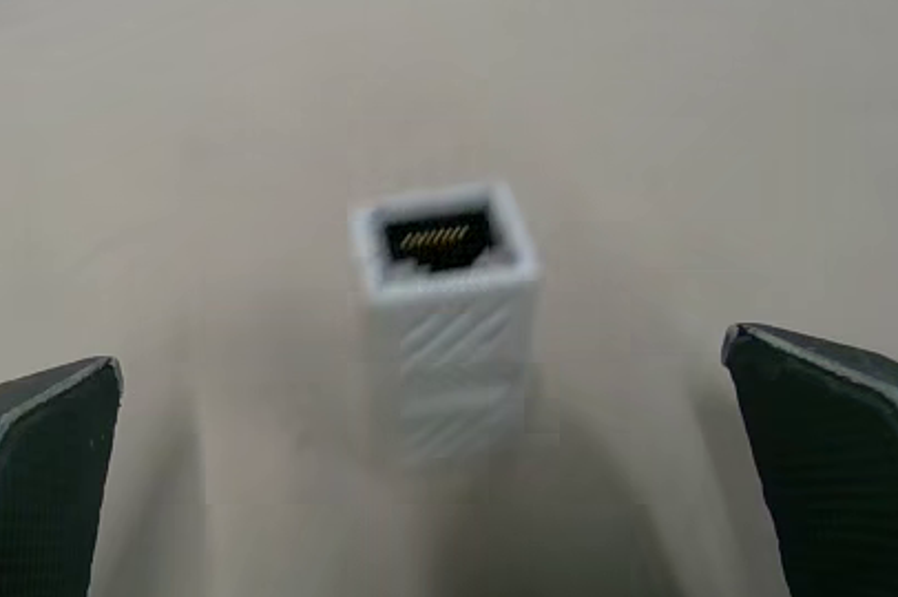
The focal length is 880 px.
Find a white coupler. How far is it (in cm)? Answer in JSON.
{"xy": [445, 321], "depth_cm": 10.1}
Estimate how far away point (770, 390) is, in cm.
8.9
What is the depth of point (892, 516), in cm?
6.9
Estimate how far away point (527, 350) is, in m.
0.106
